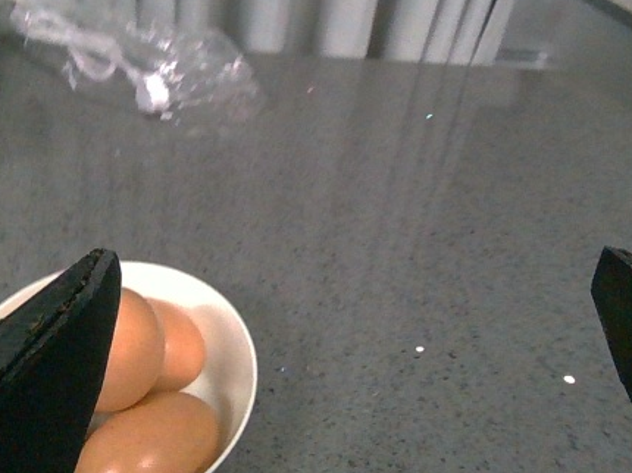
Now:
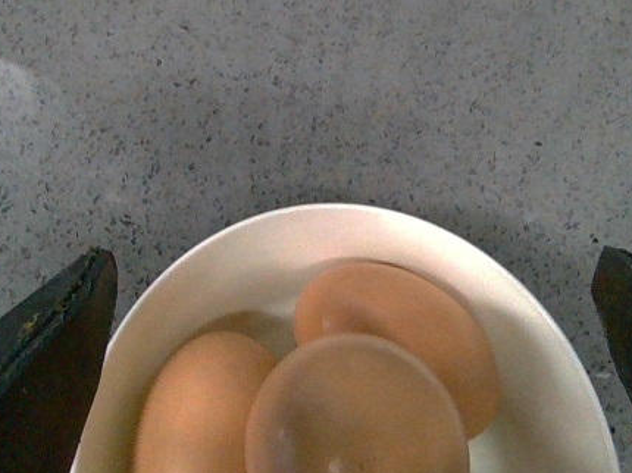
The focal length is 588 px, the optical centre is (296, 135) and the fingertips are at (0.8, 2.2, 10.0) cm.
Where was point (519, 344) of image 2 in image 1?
[215, 327]
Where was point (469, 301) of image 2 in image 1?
[185, 305]
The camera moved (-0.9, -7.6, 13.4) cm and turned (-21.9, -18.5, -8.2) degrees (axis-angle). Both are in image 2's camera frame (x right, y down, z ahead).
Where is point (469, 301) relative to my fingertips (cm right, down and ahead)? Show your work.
Same point in image 1: (185, 305)
Lens distortion: small
Without the rotation = (185, 305) rotated by (21.9, 18.5, 8.2) degrees = (373, 71)
Shift in y = 71 - 301 = -230 px
Pixels from centre = 71 - 135 = -64 px
Depth = (focal length * move down - pixels from centre * move ahead) / shift = (588 * (-7.6) - (-64) * 13.4) / (-230) = (-4468.8 - (-857.6)) / (-230) = -3611.2 / (-230) = 15.7 cm
Right of the camera = (x - centre x) * depth / focal length = (469 - 296) * 15.7 / 588 = 4.6 cm
Down from the camera = (y - centre y) * depth / focal length = (301 - 135) * 15.7 / 588 = 4.4 cm
Offset = (right, down, depth) - fingertips = (4.6, 4.4, 15.7) - (0.8, 2.2, 10.0) = (3.8, 2.2, 5.7) cm
Between the fingers? no
